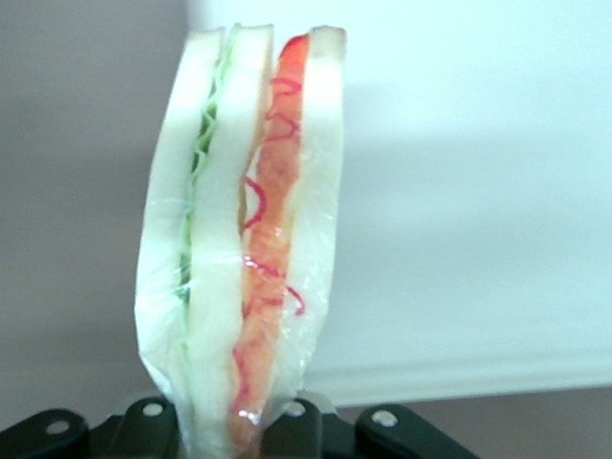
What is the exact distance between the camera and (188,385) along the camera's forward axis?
11.2 cm

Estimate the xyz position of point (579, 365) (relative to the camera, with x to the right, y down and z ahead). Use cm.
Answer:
(16.9, 8.4, 34.7)

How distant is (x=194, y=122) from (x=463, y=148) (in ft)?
0.66

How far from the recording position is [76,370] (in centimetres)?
30.7

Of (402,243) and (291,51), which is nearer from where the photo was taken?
(291,51)

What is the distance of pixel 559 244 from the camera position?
319 millimetres

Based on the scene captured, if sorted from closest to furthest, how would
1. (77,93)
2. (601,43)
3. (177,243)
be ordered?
(177,243), (77,93), (601,43)

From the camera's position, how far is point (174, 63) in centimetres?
26.3

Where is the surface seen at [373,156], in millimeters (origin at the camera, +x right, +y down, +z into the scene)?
(36, -40, 290)

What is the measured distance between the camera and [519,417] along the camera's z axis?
354 millimetres

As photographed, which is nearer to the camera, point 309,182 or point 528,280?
point 309,182

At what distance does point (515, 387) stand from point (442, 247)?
108 mm

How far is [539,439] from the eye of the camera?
1.186 ft

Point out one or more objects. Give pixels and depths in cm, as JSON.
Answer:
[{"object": "tray", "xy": [541, 176], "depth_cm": 30.5}, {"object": "sandwich", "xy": [243, 261], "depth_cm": 11.6}]

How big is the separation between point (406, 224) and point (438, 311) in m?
0.06

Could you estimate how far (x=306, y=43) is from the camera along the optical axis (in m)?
0.14

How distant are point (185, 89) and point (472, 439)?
311 mm

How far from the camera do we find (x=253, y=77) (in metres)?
0.13
